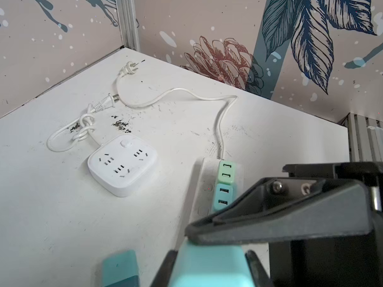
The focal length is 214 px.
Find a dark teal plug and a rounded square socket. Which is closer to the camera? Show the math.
Dark teal plug: pixel (120, 277), depth ≈ 26.6 cm
Rounded square socket: pixel (123, 170), depth ≈ 36.1 cm
Compare the depths: 26.6 < 36.1
Answer: dark teal plug
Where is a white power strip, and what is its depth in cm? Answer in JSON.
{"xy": [204, 183], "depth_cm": 36.5}
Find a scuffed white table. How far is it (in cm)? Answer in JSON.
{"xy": [6, 216], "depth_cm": 31.9}
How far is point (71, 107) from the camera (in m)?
0.489
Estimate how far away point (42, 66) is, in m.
0.523
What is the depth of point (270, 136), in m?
0.502
